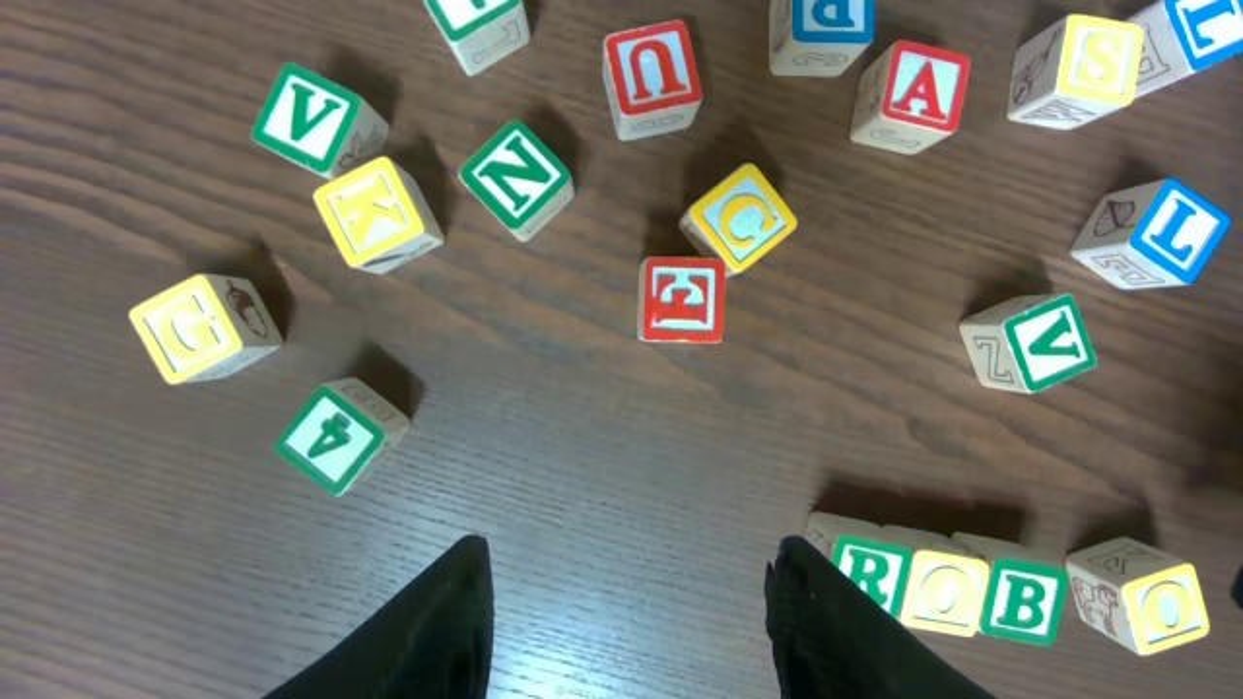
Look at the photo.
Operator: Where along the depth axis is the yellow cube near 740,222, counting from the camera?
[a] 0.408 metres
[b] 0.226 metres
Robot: b
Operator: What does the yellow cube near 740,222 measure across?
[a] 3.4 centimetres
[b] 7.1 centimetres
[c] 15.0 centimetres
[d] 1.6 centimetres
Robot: a
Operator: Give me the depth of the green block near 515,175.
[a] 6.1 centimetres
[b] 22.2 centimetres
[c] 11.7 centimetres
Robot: b
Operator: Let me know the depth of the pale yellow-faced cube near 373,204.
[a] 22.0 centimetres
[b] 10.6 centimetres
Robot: a
